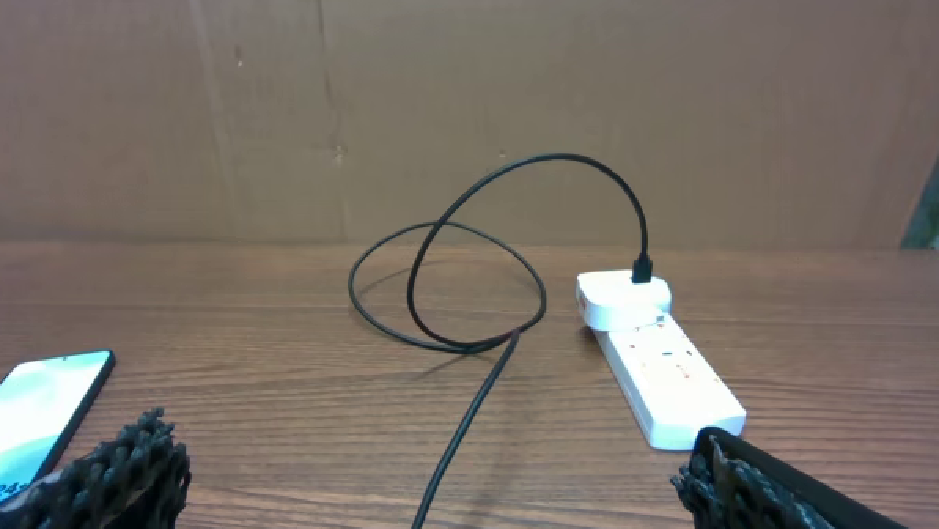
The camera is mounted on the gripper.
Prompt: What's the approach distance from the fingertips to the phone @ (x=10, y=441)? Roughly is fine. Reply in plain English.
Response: To be level with the phone @ (x=10, y=441), the gripper must still advance 18 centimeters.

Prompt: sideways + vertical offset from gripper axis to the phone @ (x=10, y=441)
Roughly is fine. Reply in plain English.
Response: The in-plane displacement from the gripper axis to the phone @ (x=10, y=441) amounts to 29 centimeters to the left and 18 centimeters down.

